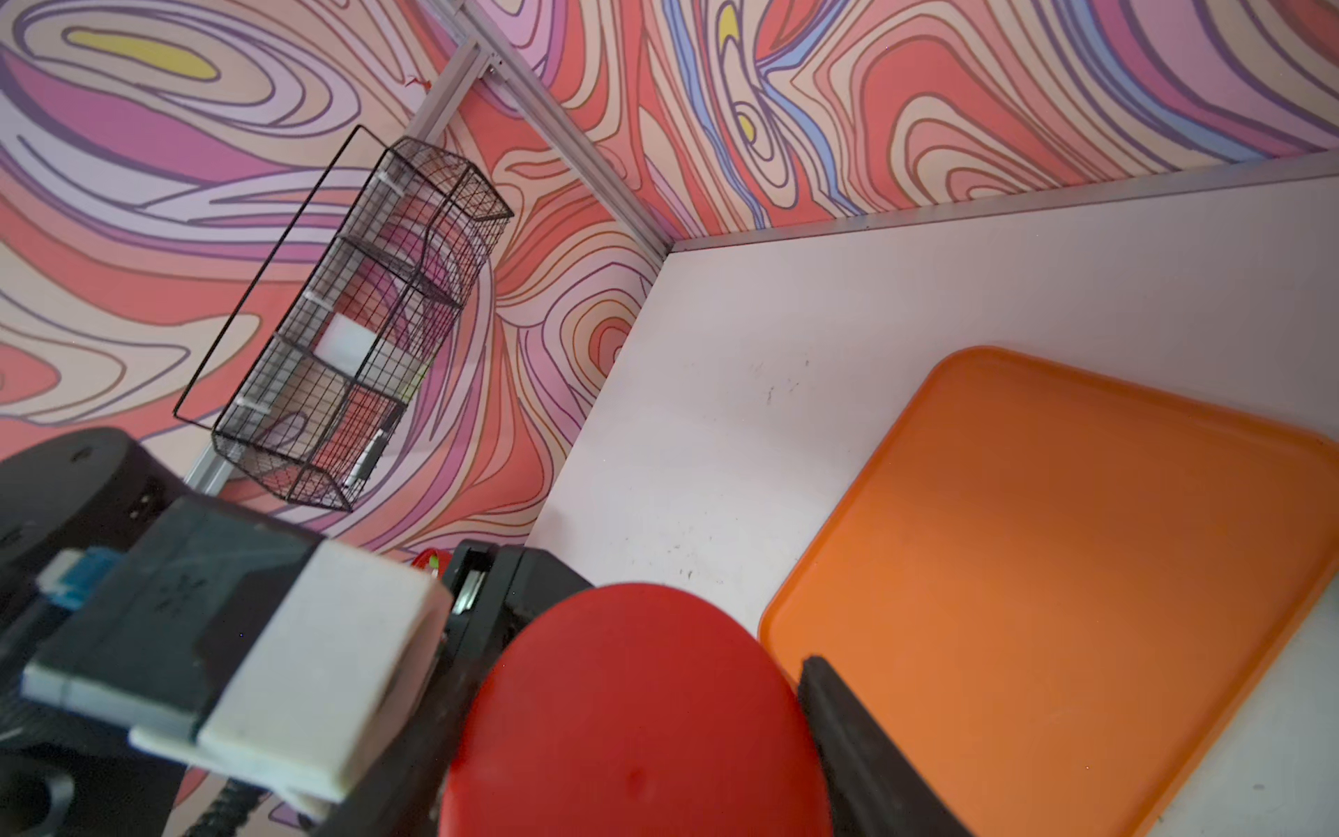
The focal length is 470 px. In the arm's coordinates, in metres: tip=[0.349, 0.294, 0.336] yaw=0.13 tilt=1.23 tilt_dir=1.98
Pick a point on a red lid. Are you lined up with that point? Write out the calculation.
Red lid: pixel (630, 724)
Where the gripper would land if lowered straight down: (649, 685)
Offset right in the image ≈ 0.007 m, after correcting for the viewing angle (in raw pixels, the point is left of the landing spot)
Offset up in the image ≈ -0.008 m
Image right, in the arm's axes = (cos(yaw), sin(yaw)) = (cos(0.13), sin(0.13)) = (0.992, 0.130)
Image up, in the arm's axes = (-sin(yaw), cos(yaw)) = (-0.130, 0.992)
Move = offset right × image right + offset up × image up = 0.007 × (0.992, 0.130) + (-0.008) × (-0.130, 0.992) = (0.008, -0.007) m
Goal = tip + move = (0.349, 0.294) + (0.008, -0.007) = (0.357, 0.287) m
Length of the move = √(0.008² + (-0.007)²) = 0.011 m
Lined up (within 0.02 m)? 0.011 < 0.02, so yes
